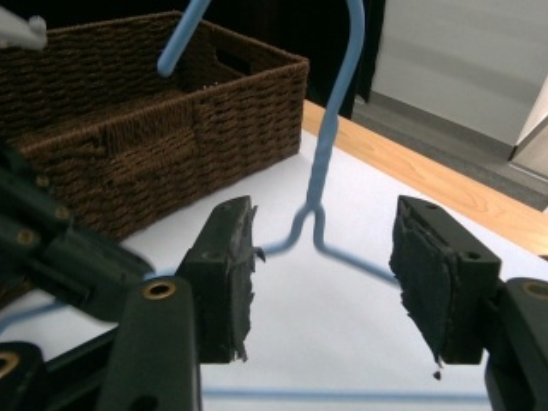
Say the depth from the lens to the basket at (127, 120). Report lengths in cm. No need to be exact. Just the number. 30
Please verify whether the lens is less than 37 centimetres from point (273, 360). yes
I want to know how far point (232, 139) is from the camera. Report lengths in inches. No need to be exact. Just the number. 15
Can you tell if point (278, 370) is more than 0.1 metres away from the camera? yes
